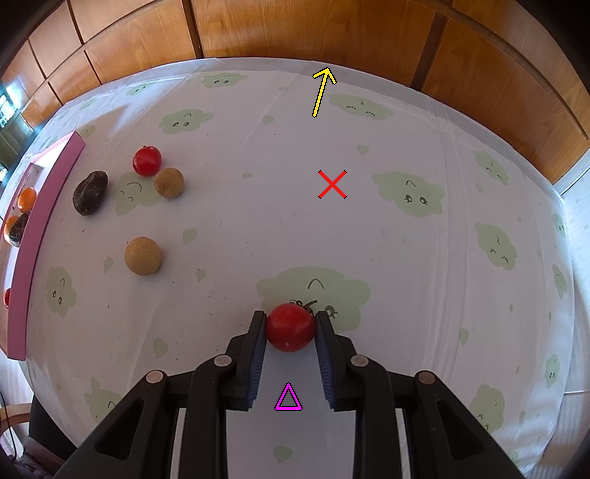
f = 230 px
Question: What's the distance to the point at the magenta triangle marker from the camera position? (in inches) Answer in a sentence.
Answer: By my estimate, the point at the magenta triangle marker is 4.4 inches from the camera.

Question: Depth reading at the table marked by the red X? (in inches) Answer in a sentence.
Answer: The camera depth at the table marked by the red X is 6.3 inches.

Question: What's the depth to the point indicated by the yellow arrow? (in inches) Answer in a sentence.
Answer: The camera depth at the point indicated by the yellow arrow is 8.9 inches.

